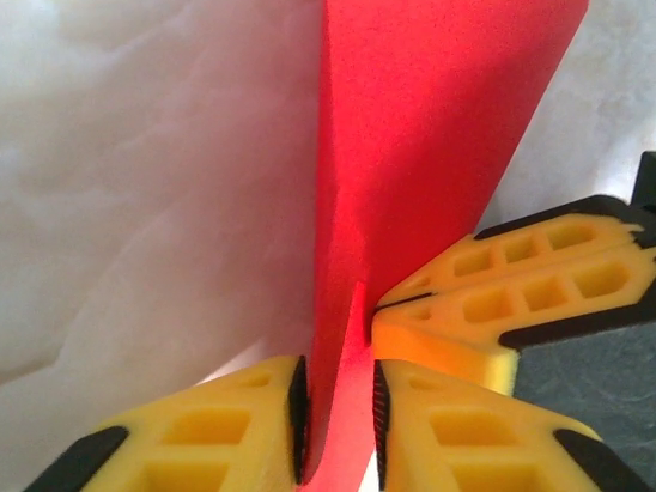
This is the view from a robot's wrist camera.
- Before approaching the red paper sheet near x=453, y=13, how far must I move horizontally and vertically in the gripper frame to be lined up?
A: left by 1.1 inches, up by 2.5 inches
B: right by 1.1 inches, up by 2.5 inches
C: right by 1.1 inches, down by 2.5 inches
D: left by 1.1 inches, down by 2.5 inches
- B
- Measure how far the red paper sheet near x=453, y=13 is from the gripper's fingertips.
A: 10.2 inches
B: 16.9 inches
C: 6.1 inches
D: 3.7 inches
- D
